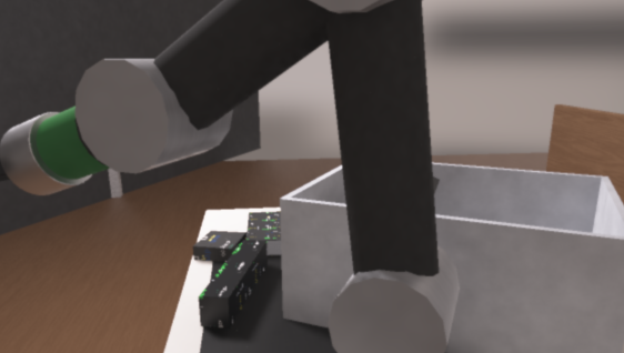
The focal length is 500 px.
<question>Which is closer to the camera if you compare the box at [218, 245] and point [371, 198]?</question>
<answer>point [371, 198]</answer>
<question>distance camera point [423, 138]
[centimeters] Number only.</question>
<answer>39.5</answer>
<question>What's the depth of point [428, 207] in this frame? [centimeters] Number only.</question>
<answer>40.6</answer>
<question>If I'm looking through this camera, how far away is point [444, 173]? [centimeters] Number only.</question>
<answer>83.1</answer>
